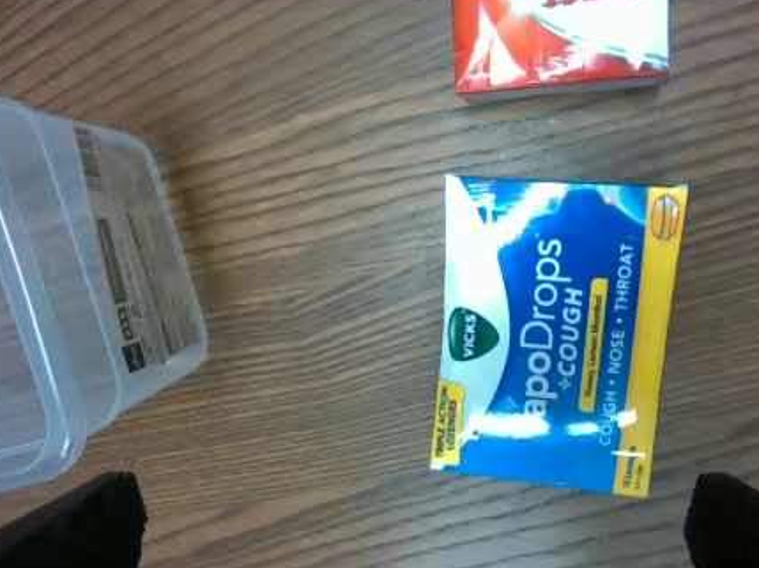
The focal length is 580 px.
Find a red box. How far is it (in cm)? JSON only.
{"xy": [556, 34], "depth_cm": 19.1}
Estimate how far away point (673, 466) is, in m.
0.231
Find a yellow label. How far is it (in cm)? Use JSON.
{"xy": [450, 395], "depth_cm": 21.4}
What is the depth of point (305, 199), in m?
0.248
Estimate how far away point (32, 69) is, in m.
0.269
